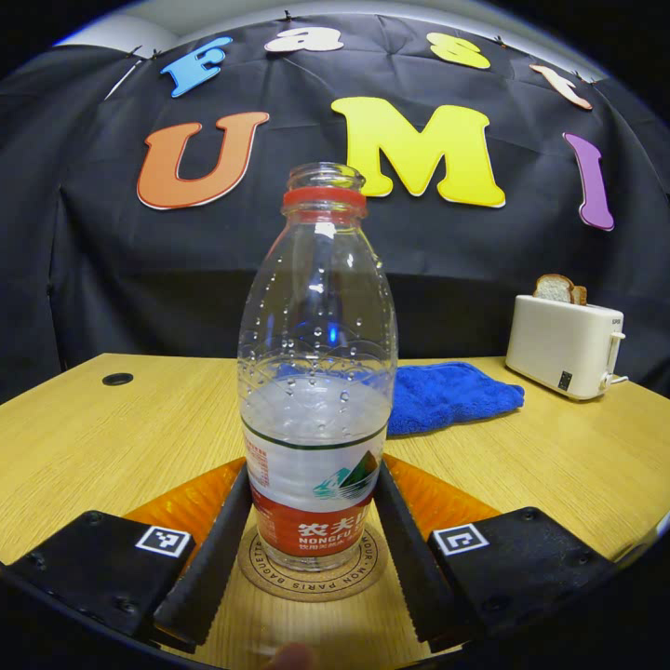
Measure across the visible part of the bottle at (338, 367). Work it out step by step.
Actual size ≈ 5.5 cm
Opposite edges: (238, 367), (395, 367)
Size in pixels = 395 − 238 = 157 px
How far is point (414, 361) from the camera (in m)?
0.511
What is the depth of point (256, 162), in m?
0.460
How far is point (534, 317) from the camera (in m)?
0.389
